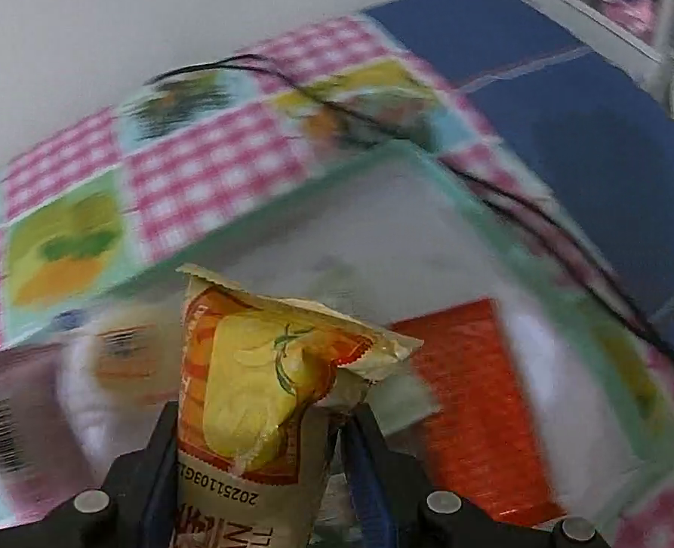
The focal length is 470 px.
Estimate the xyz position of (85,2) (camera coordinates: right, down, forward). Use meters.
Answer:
(-0.209, -0.245, 0.315)

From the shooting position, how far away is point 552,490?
186mm

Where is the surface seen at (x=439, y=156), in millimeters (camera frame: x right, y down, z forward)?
(72, -80, 310)

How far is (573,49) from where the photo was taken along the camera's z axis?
0.38m

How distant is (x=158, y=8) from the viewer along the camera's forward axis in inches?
13.89

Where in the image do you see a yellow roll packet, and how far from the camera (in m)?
(253,439), 0.089 m

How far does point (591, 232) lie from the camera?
0.883ft

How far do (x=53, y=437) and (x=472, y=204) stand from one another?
9.57 inches

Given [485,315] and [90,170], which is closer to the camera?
[485,315]

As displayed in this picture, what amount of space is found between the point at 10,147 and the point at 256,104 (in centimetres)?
25.8

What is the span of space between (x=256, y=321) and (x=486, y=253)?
0.19 meters

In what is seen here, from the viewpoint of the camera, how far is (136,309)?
0.22 m

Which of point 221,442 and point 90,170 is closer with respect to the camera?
point 221,442

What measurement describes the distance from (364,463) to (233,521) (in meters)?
0.03

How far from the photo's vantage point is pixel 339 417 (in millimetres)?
99

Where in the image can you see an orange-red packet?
(472, 401)

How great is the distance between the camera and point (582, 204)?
281 millimetres

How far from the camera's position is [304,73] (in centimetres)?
37.2

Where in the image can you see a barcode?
[4, 427]

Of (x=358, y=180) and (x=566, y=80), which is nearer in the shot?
(x=358, y=180)
